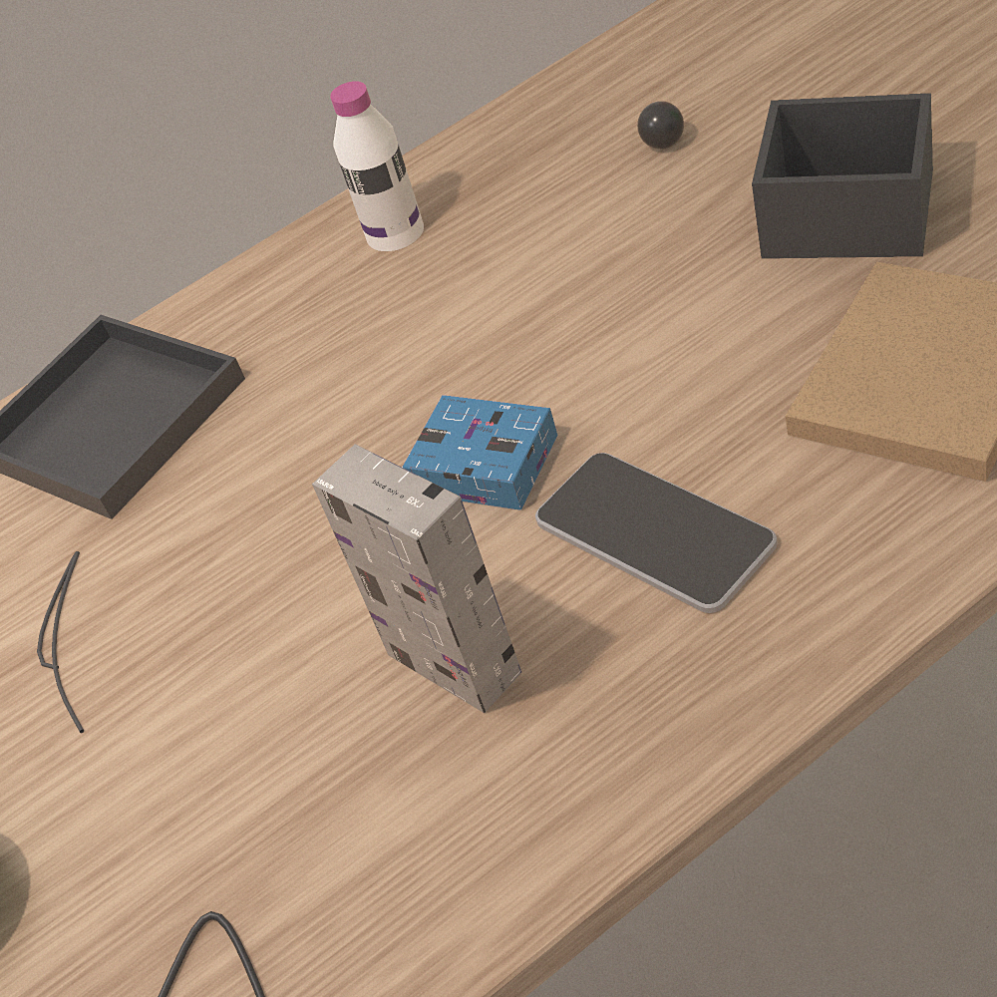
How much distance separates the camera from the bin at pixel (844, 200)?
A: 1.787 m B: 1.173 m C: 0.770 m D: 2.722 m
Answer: B
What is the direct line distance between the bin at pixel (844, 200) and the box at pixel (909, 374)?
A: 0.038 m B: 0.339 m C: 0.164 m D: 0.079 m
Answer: C
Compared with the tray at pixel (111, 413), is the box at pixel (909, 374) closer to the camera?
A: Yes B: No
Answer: A
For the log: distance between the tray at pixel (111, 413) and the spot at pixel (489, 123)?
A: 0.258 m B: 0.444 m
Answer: B
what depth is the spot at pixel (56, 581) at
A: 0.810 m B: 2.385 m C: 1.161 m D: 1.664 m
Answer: C
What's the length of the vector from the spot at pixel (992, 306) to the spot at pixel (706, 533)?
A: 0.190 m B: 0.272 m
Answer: B
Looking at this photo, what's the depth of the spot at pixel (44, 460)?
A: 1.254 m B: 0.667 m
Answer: A
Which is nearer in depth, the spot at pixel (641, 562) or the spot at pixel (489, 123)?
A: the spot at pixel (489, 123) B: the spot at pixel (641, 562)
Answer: B
